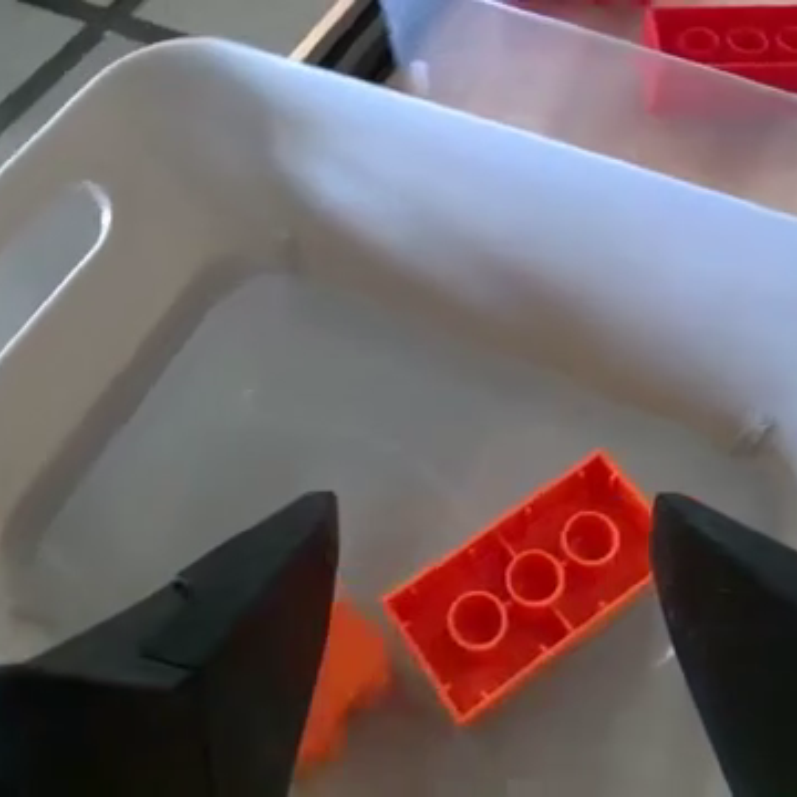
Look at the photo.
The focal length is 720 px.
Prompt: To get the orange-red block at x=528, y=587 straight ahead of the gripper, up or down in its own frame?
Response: down

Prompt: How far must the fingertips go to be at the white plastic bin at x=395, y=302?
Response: around 0.122 meters

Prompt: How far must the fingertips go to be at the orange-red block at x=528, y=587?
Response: around 0.060 meters

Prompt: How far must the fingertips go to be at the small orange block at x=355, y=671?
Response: around 0.079 meters

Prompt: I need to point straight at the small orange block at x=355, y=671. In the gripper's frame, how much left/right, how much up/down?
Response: left: 0.030 meters and down: 0.061 meters

